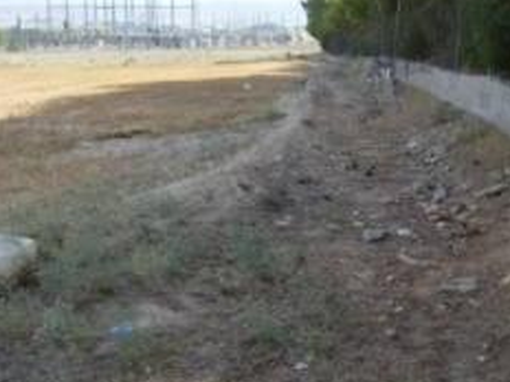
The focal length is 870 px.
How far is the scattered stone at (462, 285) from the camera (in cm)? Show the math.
Edges: (441, 285), (479, 285)
Physical size ≈ 24.5 cm
Apparent size = 479 − 441 = 38 px
Distance = focal length × physical size ÷ apparent size = 870 × 24.5 ÷ 38 = 560.9 cm
